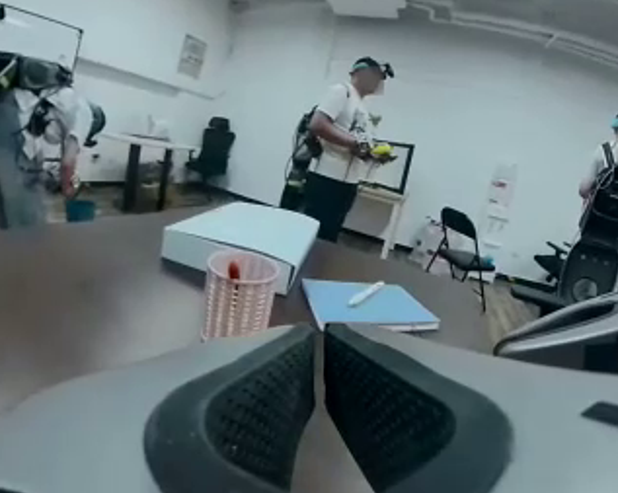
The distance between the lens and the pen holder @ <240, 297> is 0.32 m.
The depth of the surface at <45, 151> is 1.48 m.
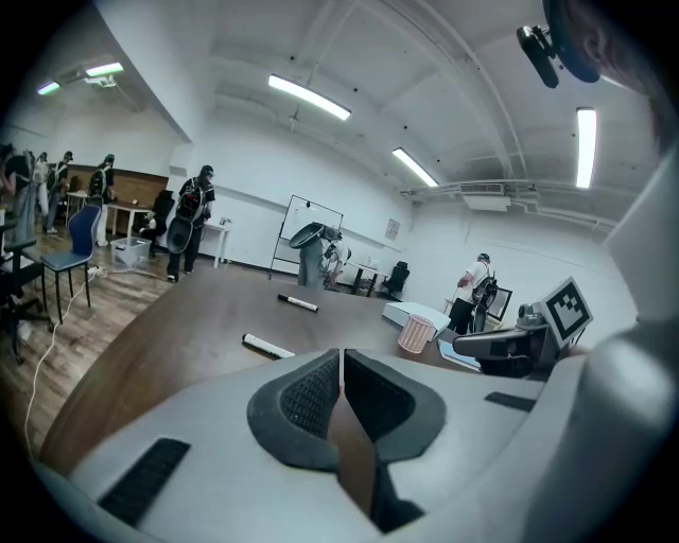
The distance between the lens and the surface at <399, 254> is 4.73 m.
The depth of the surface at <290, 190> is 3.00 m.
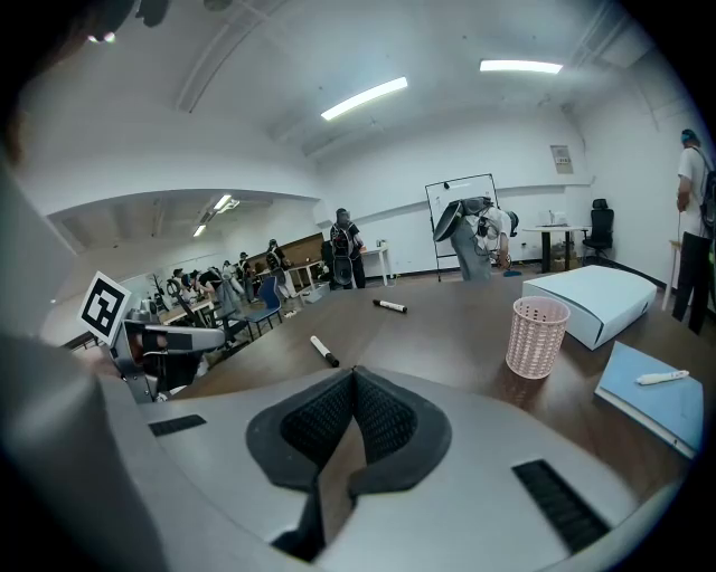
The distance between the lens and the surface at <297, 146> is 2.91 m.
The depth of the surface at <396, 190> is 3.02 m.
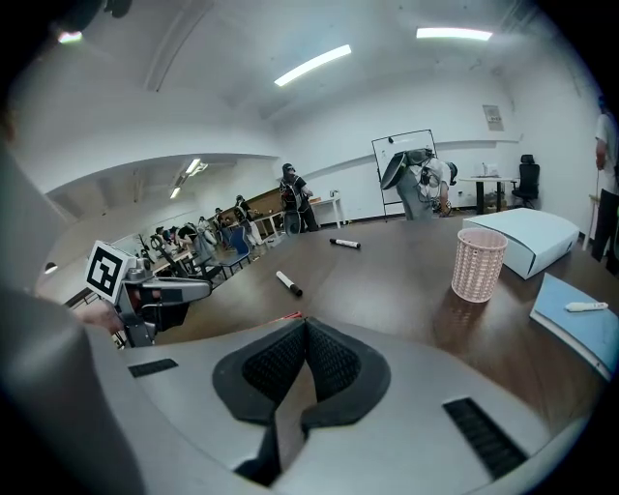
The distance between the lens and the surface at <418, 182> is 1.19 m.
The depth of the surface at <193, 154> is 1.74 m.
